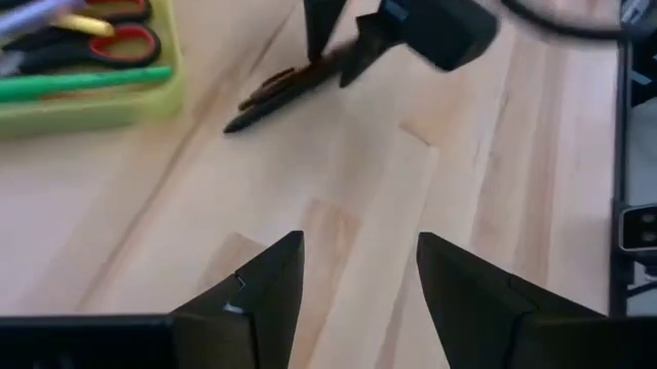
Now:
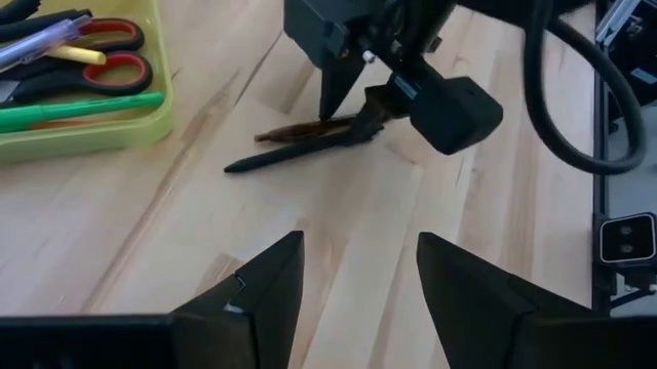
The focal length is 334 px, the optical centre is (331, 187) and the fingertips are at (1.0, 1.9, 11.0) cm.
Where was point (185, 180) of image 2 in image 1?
[194, 159]
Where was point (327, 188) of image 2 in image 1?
[341, 166]
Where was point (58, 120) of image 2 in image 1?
[64, 92]
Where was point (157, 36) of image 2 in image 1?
[166, 7]
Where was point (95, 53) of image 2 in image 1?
[103, 24]
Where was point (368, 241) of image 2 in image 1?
[382, 222]
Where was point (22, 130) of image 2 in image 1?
[28, 101]
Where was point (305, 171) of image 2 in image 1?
[314, 141]
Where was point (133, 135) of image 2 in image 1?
[141, 110]
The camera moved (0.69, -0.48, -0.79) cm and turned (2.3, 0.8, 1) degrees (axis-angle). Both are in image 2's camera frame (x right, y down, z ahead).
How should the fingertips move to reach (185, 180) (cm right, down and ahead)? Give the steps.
In image 1: (194, 159)
Lens distortion: small
Corrected for the turn = (194, 159) rotated by (-2.3, -0.8, -1) degrees = (189, 175)
Parallax in y = 175 - 180 = -5 px, too small to triangulate
Depth by eye ≈ 24.9 cm
Right of the camera = (x - centre x) · depth / focal length = (185 - 331) · 24.9 / 334 = -10.9 cm
Down from the camera = (y - centre y) · depth / focal length = (180 - 187) · 24.9 / 334 = -0.5 cm
From the fingertips = (right, down, depth) - fingertips = (-10.9, -0.5, 24.9) - (1.0, 1.9, 11.0) = (-11.9, -2.4, 13.9) cm
Between the fingers? no
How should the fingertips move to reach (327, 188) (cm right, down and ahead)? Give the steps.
In image 1: (341, 166)
Lens distortion: small
Corrected for the turn = (341, 166) rotated by (-2.3, -0.8, -1) degrees = (336, 179)
Parallax in x = 336 - 327 = 9 px, too small to triangulate
Depth by eye ≈ 27.7 cm
Right of the camera = (x - centre x) · depth / focal length = (327 - 331) · 27.7 / 334 = -0.3 cm
Down from the camera = (y - centre y) · depth / focal length = (188 - 187) · 27.7 / 334 = 0.1 cm
From the fingertips = (right, down, depth) - fingertips = (-0.3, 0.1, 27.7) - (1.0, 1.9, 11.0) = (-1.3, -1.8, 16.7) cm
Between the fingers? no
